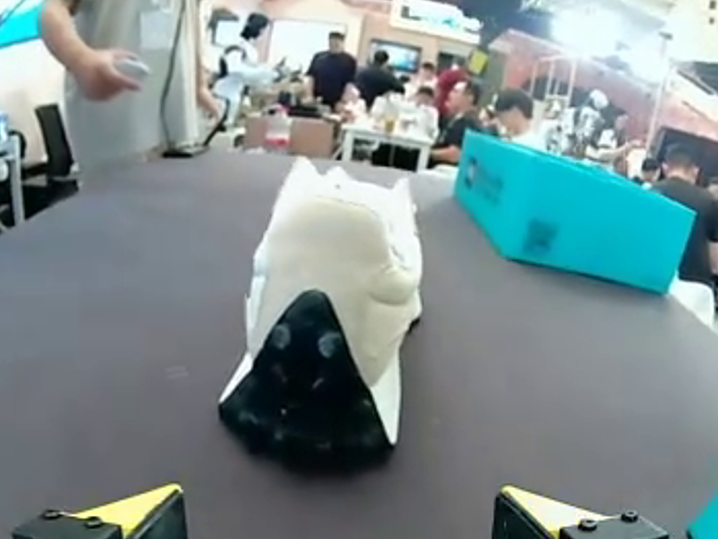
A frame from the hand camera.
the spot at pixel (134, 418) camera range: 0.197 meters
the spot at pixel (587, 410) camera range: 0.263 meters
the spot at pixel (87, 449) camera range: 0.169 meters
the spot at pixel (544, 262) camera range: 0.541 meters
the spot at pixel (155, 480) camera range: 0.164 meters
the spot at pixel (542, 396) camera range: 0.273 meters
